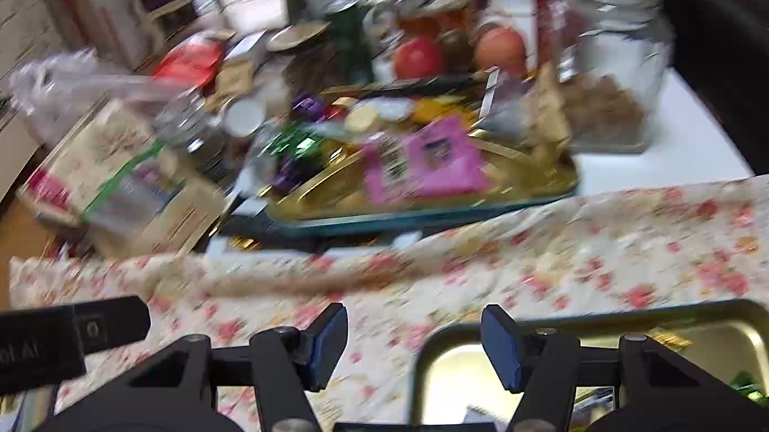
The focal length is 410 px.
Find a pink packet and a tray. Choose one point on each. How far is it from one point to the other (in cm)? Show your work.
Pink packet: at (435, 160), depth: about 36.6 cm
Tray: at (731, 336), depth: about 26.0 cm
Difference in the image plane: about 29.3 cm
Depth difference = 36.6 - 26.0 = 10.6 cm
Total distance = sqrt(difference in the image plane^2 + depth difference^2) = sqrt(29.3^2 + 10.6^2) = 31.2 cm
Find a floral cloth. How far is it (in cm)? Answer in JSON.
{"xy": [704, 242], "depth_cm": 32.8}
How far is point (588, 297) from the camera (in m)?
0.318
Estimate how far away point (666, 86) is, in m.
0.507
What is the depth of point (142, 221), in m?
0.364
